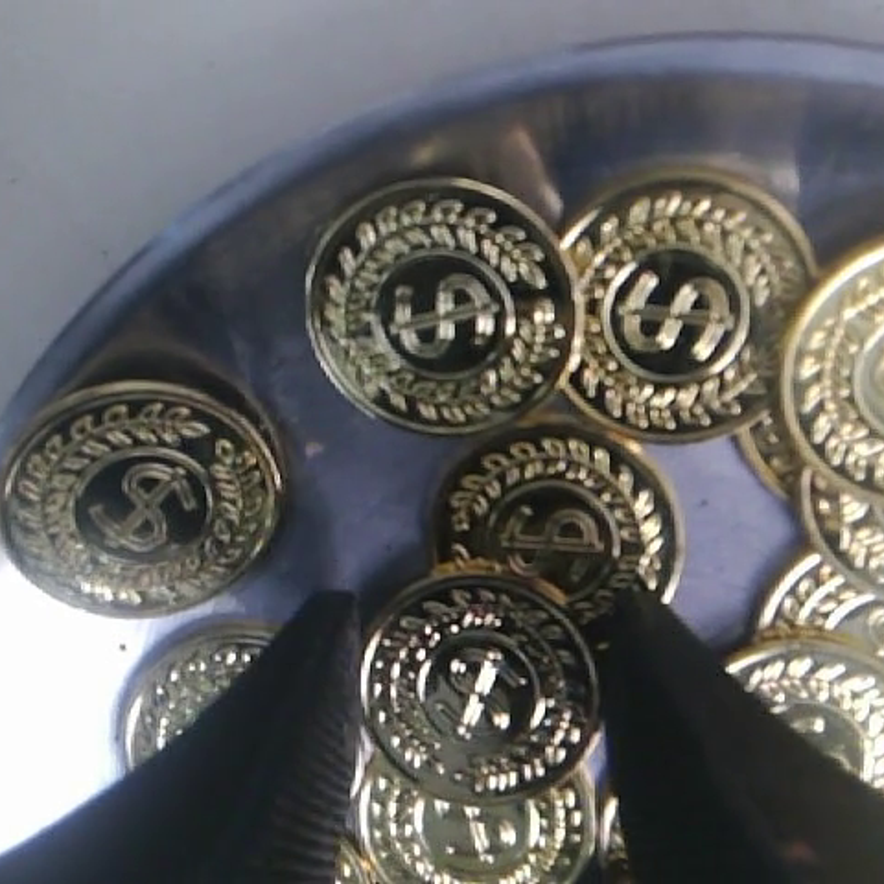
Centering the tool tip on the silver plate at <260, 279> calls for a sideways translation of 2.8 cm to the left.
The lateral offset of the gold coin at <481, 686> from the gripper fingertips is 0.1 cm to the left.
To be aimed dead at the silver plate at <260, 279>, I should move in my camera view up.
